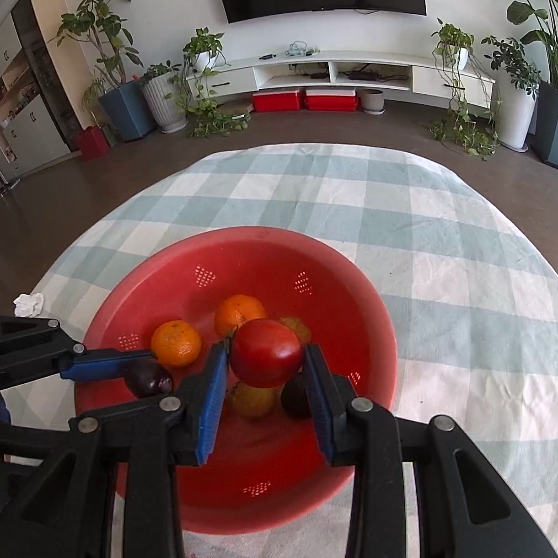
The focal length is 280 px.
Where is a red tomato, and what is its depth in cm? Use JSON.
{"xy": [266, 352], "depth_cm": 11.0}
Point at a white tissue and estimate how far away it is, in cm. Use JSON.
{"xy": [28, 305], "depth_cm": 26.4}
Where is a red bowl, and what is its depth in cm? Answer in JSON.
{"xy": [266, 474], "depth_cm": 13.0}
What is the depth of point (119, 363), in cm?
14.3
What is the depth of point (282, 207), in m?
0.301
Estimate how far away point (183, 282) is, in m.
0.214
